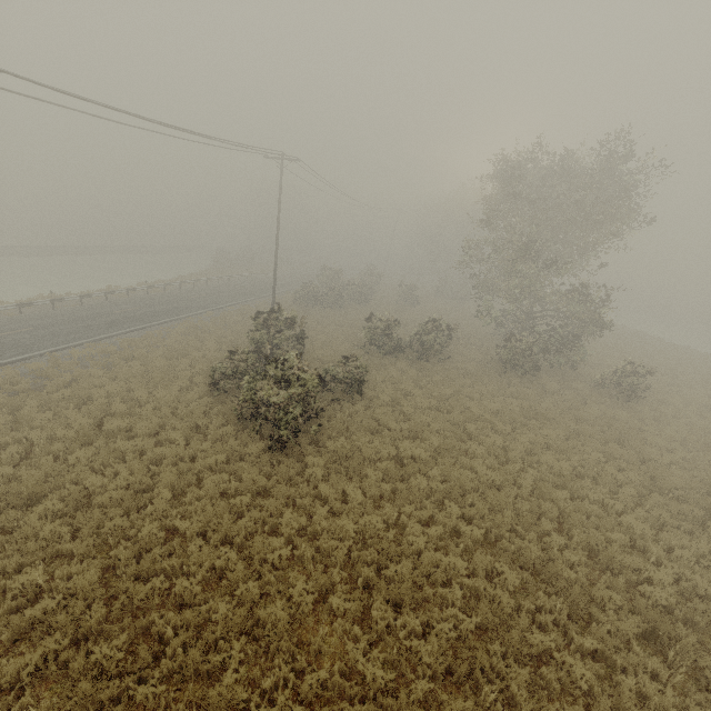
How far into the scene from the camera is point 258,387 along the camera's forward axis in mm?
12320

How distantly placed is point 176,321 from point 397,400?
18.0m

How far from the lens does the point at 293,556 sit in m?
8.80

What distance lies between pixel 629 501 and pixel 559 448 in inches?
109

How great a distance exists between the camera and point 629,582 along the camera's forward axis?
904 centimetres

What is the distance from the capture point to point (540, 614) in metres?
8.04

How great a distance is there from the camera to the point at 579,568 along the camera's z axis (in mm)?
9008

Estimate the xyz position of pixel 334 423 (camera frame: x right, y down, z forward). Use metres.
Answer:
(-0.83, 2.76, 14.34)

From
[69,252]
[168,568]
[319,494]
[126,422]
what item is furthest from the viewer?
[69,252]

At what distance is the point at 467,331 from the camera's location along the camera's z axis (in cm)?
3159

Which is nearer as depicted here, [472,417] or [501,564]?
[501,564]

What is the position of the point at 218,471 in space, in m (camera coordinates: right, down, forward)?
(-4.41, 3.73, 11.42)

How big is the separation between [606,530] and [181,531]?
38.9 ft

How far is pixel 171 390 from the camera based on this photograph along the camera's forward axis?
15562mm

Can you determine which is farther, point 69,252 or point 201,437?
point 69,252

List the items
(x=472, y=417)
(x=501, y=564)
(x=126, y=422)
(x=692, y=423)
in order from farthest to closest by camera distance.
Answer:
(x=692, y=423) > (x=472, y=417) > (x=126, y=422) > (x=501, y=564)

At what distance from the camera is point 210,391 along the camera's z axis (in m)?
15.8

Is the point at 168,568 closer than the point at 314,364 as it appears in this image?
Yes

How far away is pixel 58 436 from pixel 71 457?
1616 mm

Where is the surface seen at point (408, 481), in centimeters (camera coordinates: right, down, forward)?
(162, 386, 1088)

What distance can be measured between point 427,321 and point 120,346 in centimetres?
1784
